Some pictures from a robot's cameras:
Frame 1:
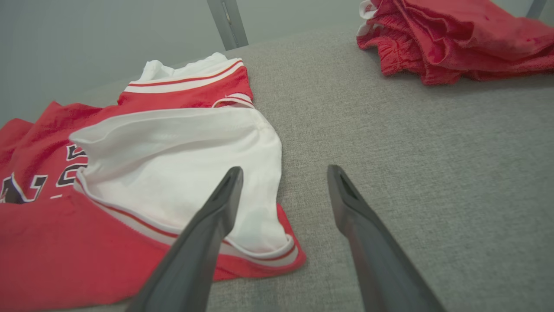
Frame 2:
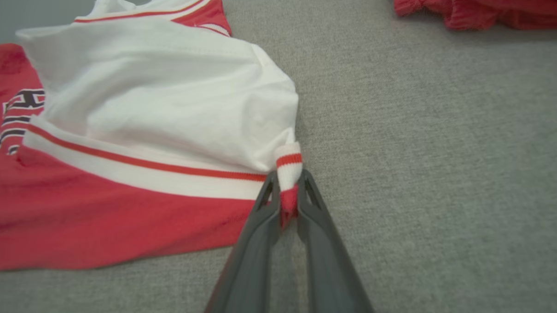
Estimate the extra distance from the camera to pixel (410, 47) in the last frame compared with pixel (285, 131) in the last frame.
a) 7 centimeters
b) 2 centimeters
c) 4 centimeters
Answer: c
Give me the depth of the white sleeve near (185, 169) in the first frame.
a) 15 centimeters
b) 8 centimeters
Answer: a
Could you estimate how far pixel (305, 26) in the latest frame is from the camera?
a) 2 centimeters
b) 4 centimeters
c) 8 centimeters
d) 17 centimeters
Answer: d
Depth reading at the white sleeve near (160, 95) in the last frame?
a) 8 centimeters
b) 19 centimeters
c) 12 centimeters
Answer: c
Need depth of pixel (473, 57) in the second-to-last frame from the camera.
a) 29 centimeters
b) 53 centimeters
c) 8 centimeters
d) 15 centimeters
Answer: d
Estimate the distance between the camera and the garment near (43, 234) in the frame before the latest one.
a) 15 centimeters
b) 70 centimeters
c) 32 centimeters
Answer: a
